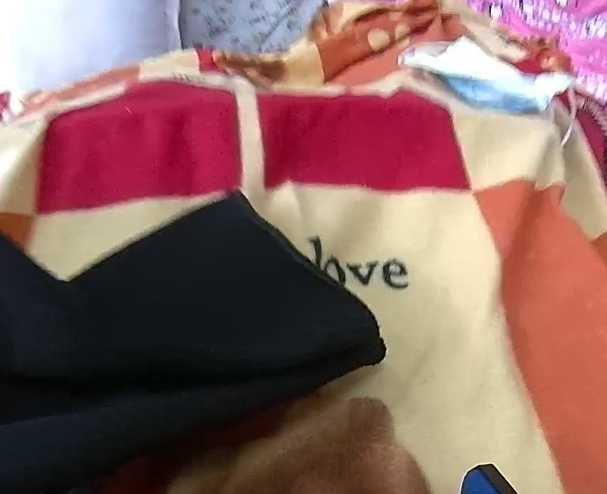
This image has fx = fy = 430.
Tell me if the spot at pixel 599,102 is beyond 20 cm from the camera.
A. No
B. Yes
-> B. Yes
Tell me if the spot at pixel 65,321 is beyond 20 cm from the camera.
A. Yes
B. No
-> B. No
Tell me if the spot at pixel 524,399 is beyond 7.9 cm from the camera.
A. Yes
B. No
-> A. Yes
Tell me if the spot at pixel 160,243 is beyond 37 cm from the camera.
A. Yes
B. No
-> B. No
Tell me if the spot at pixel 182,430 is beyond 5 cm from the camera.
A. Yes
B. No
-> A. Yes
